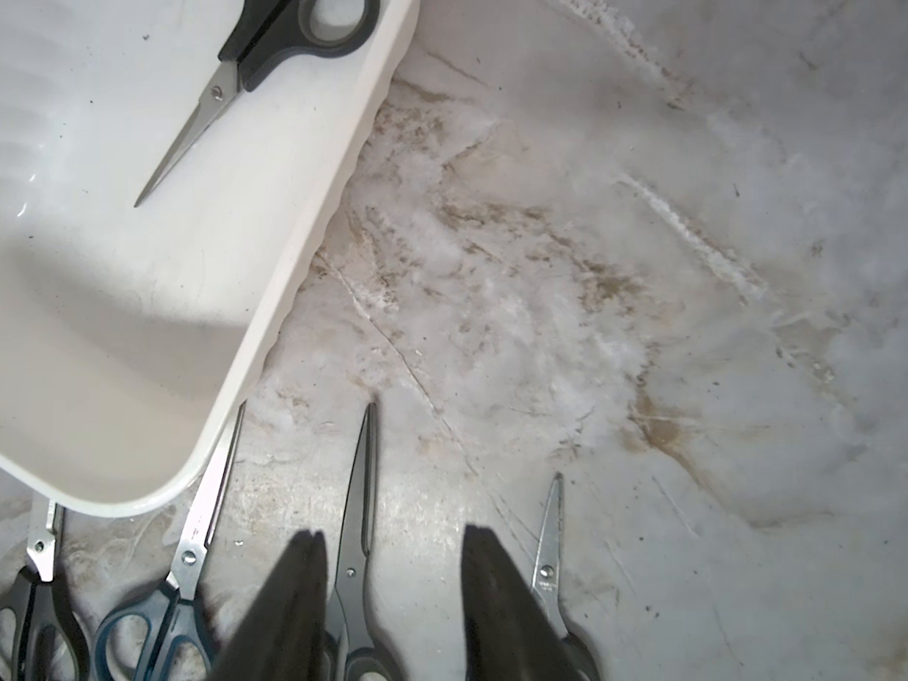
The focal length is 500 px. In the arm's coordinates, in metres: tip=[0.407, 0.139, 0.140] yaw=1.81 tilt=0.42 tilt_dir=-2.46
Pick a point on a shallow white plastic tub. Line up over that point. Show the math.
Shallow white plastic tub: pixel (70, 320)
Spot straight below the gripper: (453, 373)
Offset right in the image ≈ -0.191 m
Offset up in the image ≈ 0.016 m
Image right, in the arm's axes = (cos(yaw), sin(yaw)) = (cos(1.81), sin(1.81)) = (-0.237, 0.972)
Image up, in the arm's axes = (-sin(yaw), cos(yaw)) = (-0.972, -0.237)
Move = offset right · image right + offset up · image up = -0.191 · (-0.237, 0.972) + 0.016 · (-0.972, -0.237) = (0.030, -0.189) m
New position = tip + move = (0.407, 0.139) + (0.030, -0.189) = (0.437, -0.050) m
Distance to move = √(0.030² + (-0.189)²) = 0.191 m
Lined up already (within 0.02 m)? 0.191 ≥ 0.02, so no
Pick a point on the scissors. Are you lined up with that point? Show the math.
Scissors: pixel (271, 35)
Spot straight below the gripper: (453, 373)
Offset right in the image ≈ -0.075 m
Offset up in the image ≈ 0.132 m
Image right, in the arm's axes = (cos(yaw), sin(yaw)) = (cos(1.81), sin(1.81)) = (-0.237, 0.972)
Image up, in the arm's axes = (-sin(yaw), cos(yaw)) = (-0.972, -0.237)
Move = offset right · image right + offset up · image up = -0.075 · (-0.237, 0.972) + 0.132 · (-0.972, -0.237) = (-0.111, -0.104) m
New position = tip + move = (0.407, 0.139) + (-0.111, -0.104) = (0.296, 0.035) m
Distance to move = √((-0.111)² + (-0.104)²) = 0.152 m
Lined up (within 0.02 m)? 0.152 ≥ 0.02, so no
